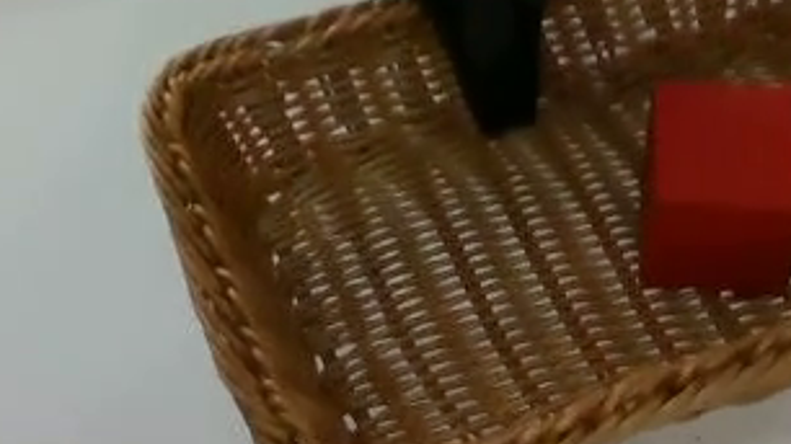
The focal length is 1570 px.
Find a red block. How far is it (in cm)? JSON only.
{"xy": [730, 158], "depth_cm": 58.7}
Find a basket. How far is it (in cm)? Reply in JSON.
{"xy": [425, 308], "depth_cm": 61.0}
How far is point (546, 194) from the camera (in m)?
0.647
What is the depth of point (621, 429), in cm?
49.5
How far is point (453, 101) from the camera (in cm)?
66.5
